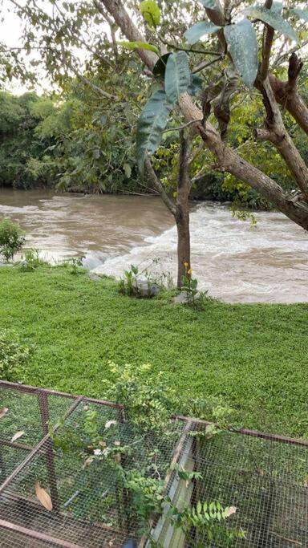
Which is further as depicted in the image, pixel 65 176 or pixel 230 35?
pixel 65 176

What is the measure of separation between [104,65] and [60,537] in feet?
14.0

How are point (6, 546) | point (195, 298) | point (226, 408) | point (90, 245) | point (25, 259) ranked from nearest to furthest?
point (6, 546) → point (226, 408) → point (195, 298) → point (25, 259) → point (90, 245)

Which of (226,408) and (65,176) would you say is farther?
(65,176)

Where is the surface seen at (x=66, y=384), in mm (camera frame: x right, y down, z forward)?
(-641, 815, 3137)

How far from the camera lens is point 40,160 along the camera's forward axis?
1858 cm

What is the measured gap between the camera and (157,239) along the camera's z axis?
32.6ft

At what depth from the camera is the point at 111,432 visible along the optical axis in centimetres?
170

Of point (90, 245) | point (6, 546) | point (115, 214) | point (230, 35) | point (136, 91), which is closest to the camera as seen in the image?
point (230, 35)

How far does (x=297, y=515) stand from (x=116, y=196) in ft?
50.8

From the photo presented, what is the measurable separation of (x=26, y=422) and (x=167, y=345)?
1.87 meters

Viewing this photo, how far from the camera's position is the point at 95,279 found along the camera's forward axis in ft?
20.4

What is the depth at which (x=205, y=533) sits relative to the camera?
51.2 inches

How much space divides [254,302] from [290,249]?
395cm

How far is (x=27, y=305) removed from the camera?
4.91 meters

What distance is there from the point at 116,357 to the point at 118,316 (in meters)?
1.00

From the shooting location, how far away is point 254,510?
155 cm

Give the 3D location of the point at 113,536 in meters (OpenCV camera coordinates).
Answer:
(-0.13, 0.85, 1.38)

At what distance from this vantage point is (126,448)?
1.52 metres

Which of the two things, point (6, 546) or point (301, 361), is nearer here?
point (6, 546)

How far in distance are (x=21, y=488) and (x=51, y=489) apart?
0.38 ft

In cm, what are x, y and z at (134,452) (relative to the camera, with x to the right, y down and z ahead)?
(-7, 66, 158)

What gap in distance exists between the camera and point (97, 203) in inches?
585
